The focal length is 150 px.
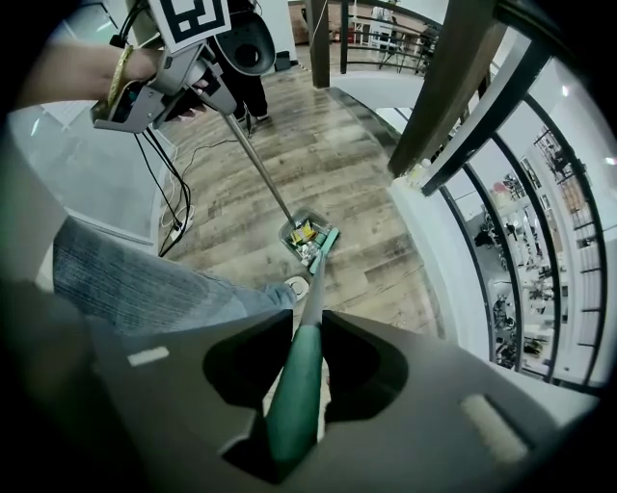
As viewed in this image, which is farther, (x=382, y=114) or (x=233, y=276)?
(x=382, y=114)

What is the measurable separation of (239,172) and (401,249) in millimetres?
1155

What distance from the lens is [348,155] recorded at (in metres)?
0.878

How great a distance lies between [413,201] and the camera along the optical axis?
0.665 m

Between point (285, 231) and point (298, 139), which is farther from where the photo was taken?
point (298, 139)

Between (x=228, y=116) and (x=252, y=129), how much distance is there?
4.047ft

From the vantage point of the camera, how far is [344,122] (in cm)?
96.8

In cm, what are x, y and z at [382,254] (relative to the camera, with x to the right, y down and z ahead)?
(38.1, 6.6, 71.1)

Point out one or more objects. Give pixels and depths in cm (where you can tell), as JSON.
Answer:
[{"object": "pan", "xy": [302, 234], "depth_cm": 73.8}, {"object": "green broom handle", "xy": [298, 398]}]

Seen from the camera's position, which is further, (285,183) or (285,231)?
(285,183)

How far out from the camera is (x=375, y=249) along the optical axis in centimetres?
72.0

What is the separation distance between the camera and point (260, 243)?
788 mm

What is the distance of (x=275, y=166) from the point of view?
909 mm

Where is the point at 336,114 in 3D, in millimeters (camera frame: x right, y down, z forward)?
(239, -1106, 1005)

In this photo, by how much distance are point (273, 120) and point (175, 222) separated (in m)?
1.174

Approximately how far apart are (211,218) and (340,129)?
3.772ft

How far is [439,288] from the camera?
598 mm

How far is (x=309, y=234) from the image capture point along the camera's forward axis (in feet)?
2.376
